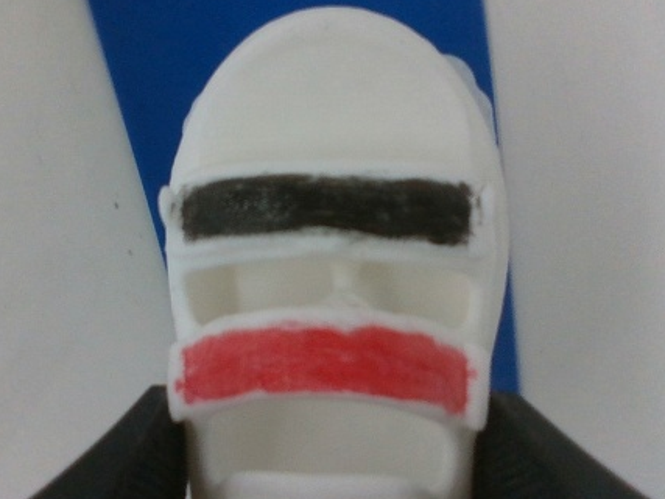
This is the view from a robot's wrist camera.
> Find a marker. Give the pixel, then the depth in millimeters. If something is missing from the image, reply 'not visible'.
not visible
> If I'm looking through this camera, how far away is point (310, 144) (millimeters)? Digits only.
99
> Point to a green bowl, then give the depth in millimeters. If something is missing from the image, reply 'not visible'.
not visible
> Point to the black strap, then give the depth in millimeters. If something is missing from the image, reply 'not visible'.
(326, 209), 95 millimeters
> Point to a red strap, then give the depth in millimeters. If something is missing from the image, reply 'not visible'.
(324, 367), 90 millimeters
